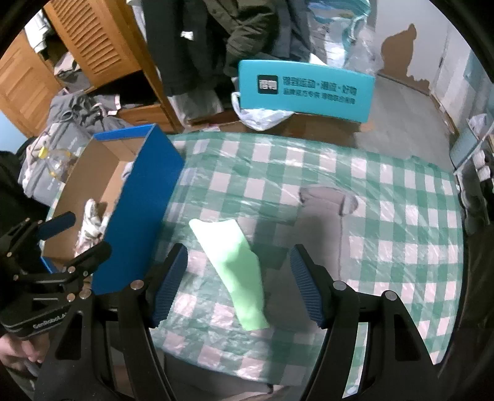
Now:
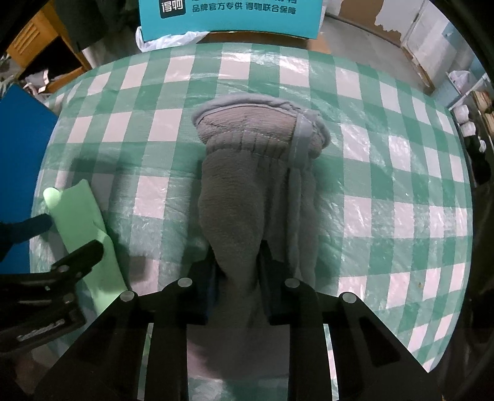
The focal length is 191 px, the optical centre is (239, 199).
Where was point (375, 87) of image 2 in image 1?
[402, 173]
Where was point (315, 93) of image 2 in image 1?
[368, 182]
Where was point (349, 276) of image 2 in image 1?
[379, 281]
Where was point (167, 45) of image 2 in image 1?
[261, 117]
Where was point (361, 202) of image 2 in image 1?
[387, 243]
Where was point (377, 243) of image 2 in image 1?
[395, 265]
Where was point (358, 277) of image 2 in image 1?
[384, 282]
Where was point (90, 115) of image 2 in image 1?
[227, 173]
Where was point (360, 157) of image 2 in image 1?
[388, 219]
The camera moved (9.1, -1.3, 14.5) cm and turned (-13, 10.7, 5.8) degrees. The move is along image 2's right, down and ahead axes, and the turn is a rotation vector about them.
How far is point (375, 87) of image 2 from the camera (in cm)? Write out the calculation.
Same point in image 1: (402, 173)
Lens distortion: too large to triangulate
Depth: about 14.5 cm
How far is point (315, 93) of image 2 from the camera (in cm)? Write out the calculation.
Same point in image 1: (368, 182)
Lens distortion: too large to triangulate
Depth: about 15.4 cm
